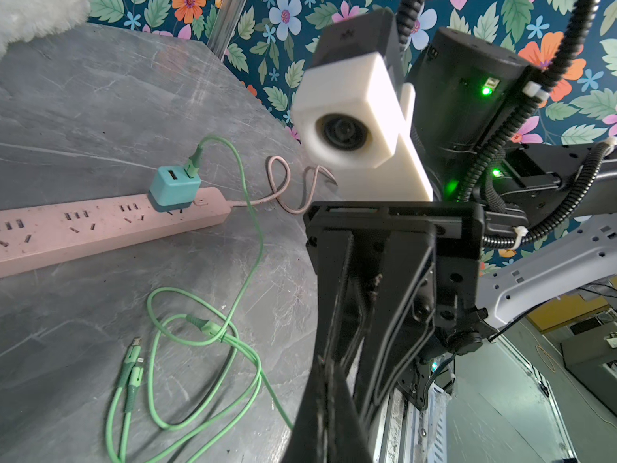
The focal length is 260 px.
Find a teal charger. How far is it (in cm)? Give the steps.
Location: (174, 187)
Opposite edges: (165, 211), (183, 166)
Size in pixels = sqrt((183 - 165)^2 + (211 - 166)^2) = 48 px
Physical size: about 5.3 cm
Depth = focal length * physical size / size in pixels = 260 * 5.3 / 48 = 28.7 cm
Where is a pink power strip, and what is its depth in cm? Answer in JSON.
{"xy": [61, 234], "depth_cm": 23.0}
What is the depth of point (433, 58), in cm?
15.2
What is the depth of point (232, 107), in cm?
58.0
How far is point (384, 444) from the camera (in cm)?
34.1
